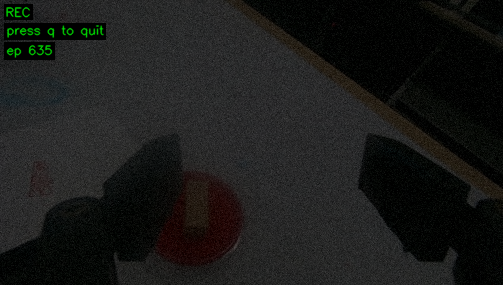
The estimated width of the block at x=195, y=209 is 0.015 m.
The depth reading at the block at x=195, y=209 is 0.171 m.
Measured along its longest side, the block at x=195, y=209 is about 0.038 m.
